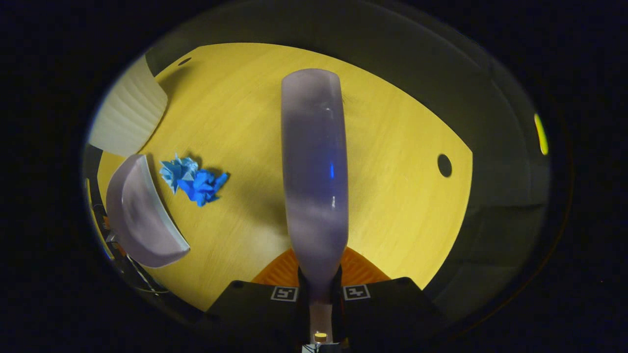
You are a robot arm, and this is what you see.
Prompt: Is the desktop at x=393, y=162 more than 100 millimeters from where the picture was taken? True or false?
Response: True

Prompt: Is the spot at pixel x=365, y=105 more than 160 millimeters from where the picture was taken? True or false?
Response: True

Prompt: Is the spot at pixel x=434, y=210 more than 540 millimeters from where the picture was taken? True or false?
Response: False

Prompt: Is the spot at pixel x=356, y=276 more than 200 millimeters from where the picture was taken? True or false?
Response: False

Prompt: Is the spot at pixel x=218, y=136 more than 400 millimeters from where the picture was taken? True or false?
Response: False

